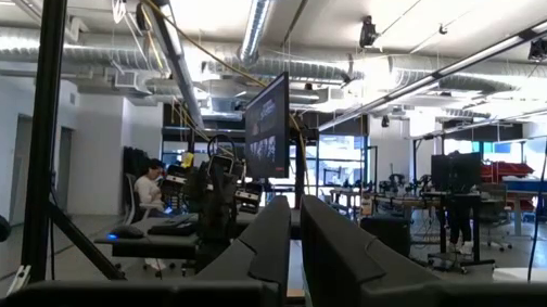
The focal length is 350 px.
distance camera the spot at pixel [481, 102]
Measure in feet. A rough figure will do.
17

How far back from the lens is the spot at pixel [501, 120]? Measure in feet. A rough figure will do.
17

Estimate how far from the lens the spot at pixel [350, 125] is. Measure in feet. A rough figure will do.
17

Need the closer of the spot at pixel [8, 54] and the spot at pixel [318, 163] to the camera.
spot at pixel [8, 54]

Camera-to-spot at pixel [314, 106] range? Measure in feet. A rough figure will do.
18

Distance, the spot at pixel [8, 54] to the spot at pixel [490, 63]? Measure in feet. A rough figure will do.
18

